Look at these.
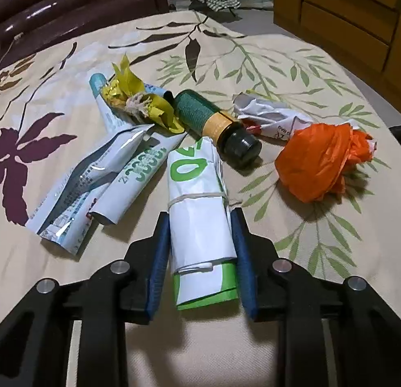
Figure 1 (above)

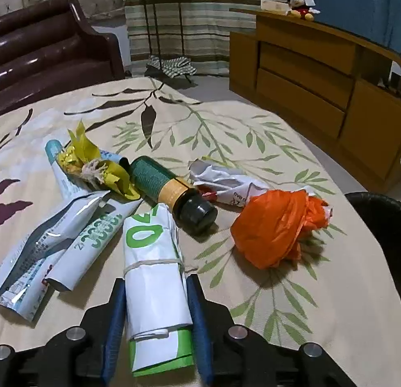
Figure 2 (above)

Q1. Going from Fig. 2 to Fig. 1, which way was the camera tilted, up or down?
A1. Down.

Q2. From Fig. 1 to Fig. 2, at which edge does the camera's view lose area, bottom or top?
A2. Bottom.

